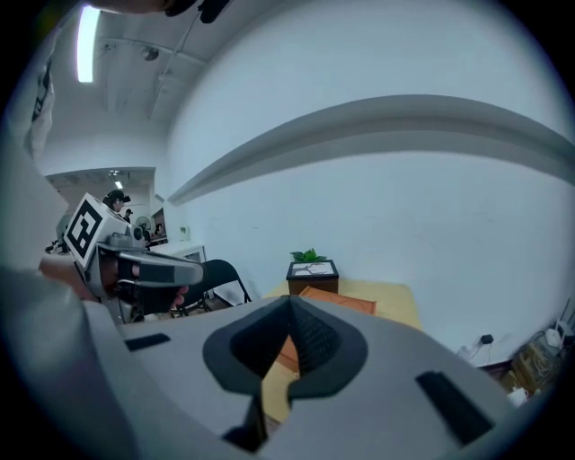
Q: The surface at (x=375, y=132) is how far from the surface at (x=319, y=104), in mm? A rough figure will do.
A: 268
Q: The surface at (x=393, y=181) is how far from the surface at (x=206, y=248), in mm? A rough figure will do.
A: 1941
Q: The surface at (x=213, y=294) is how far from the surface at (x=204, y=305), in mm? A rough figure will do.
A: 760
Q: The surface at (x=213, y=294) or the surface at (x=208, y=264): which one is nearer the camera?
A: surface at (x=208, y=264)
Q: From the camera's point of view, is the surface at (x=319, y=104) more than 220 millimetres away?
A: yep
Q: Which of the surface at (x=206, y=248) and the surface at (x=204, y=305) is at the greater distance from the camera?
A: surface at (x=206, y=248)
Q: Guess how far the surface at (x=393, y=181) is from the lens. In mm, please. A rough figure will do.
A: 472
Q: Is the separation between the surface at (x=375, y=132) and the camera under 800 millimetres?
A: yep
